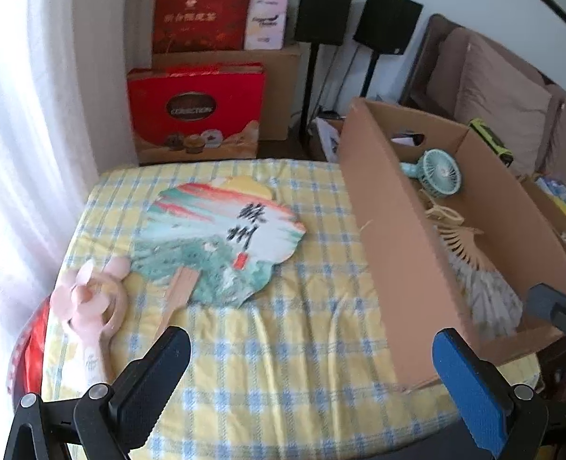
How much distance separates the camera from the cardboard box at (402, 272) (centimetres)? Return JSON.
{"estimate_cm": 25.3}
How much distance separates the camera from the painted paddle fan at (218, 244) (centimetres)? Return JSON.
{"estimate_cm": 31.8}
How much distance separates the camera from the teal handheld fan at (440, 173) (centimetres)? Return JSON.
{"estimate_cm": 42.8}
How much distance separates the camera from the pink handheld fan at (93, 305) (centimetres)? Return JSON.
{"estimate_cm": 22.6}
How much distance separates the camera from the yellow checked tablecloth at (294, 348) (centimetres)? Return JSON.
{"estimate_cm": 25.3}
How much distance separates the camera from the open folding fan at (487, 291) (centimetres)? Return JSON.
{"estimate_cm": 30.5}
